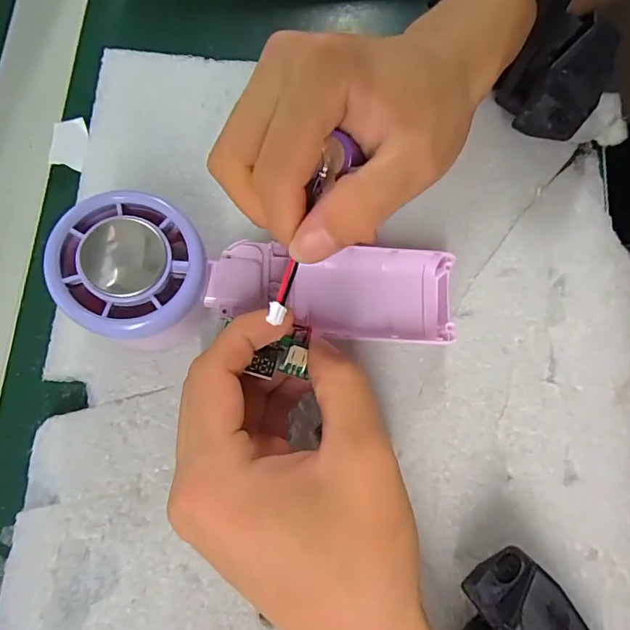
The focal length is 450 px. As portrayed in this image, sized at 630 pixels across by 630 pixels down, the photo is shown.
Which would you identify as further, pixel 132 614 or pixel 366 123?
pixel 132 614

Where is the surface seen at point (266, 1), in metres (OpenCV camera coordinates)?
(-0.028, -0.184, 0.263)

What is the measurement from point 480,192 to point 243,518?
193mm

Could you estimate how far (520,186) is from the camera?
23.5 centimetres

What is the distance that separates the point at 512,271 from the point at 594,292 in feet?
0.132

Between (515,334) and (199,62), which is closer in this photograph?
(515,334)

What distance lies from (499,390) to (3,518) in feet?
0.772

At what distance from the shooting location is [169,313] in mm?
166

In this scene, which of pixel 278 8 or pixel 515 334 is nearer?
pixel 515 334

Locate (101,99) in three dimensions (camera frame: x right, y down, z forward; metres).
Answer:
(-0.113, -0.114, 0.237)

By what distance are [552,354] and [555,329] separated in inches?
0.49

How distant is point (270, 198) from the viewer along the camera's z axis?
157 mm

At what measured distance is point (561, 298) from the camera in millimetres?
221

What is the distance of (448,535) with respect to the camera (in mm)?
198

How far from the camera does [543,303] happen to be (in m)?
0.220

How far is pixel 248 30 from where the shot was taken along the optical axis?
260mm

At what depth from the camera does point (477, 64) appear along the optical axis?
0.180 meters

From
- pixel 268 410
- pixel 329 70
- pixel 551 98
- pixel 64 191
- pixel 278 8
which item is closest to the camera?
pixel 329 70

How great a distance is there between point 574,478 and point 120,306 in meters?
0.207

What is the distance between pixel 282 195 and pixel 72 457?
0.492ft

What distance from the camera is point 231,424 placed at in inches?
5.50

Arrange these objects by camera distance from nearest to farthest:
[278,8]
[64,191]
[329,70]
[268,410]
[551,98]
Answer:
[329,70] < [268,410] < [551,98] < [64,191] < [278,8]

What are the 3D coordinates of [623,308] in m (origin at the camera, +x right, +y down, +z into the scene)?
(0.152, -0.003, 0.222)
